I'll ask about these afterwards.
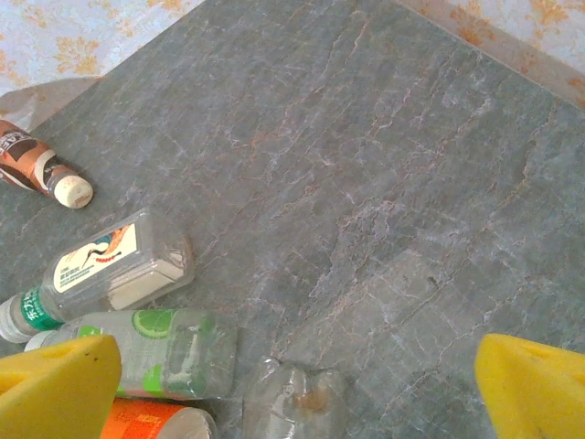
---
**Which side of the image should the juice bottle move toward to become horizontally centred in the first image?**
right

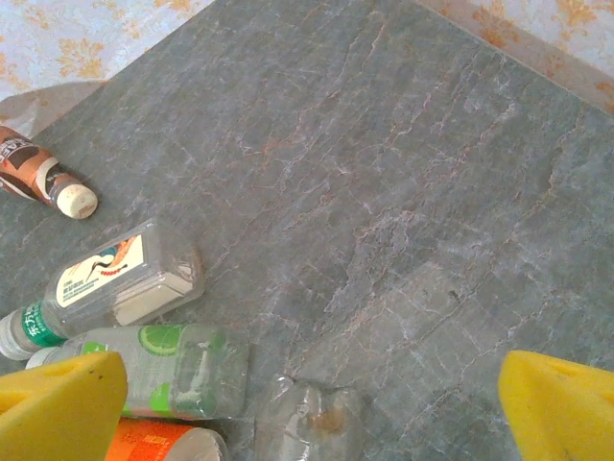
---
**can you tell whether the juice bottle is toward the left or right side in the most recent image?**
left

